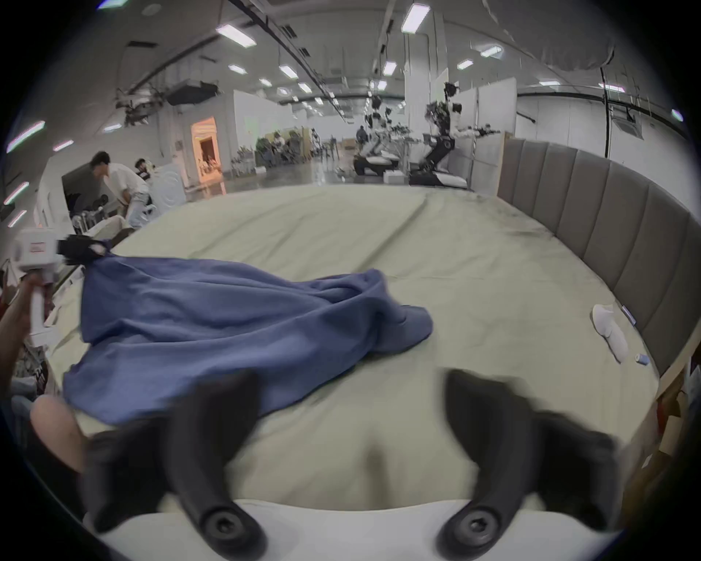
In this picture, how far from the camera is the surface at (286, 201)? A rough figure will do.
716mm.
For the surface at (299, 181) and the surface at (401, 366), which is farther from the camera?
The surface at (299, 181).
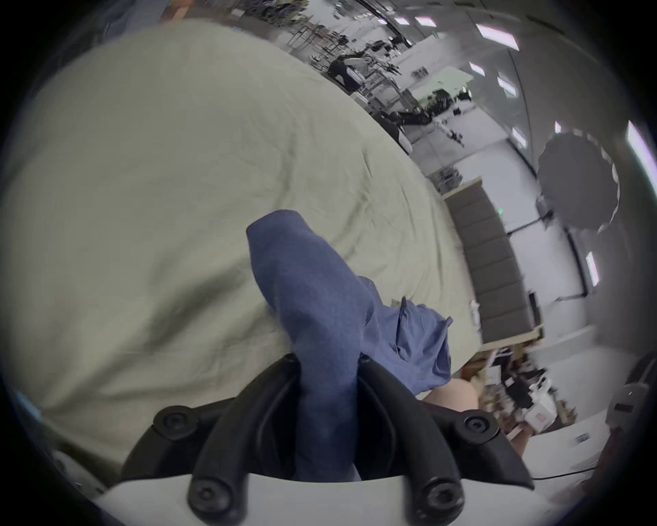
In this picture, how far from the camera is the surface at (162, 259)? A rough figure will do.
119mm.
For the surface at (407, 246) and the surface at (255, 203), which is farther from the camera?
The surface at (407, 246).
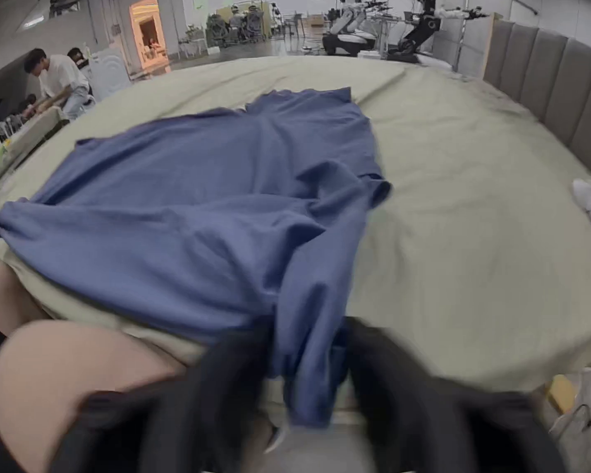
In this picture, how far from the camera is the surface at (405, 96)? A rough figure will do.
429mm.
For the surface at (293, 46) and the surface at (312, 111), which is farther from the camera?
The surface at (293, 46).
